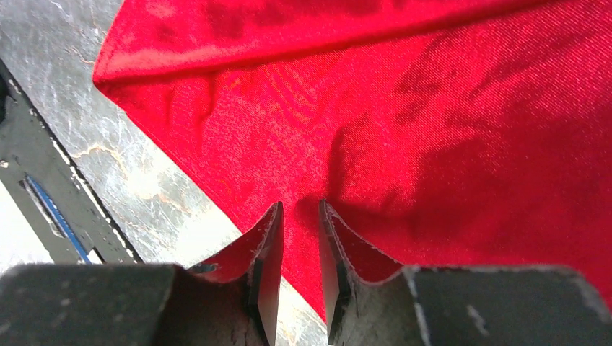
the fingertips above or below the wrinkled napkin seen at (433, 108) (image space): below
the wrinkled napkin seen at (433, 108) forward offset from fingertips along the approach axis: 1.5 cm
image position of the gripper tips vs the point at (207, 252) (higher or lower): higher
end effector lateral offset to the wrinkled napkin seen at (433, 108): right 5.2 cm
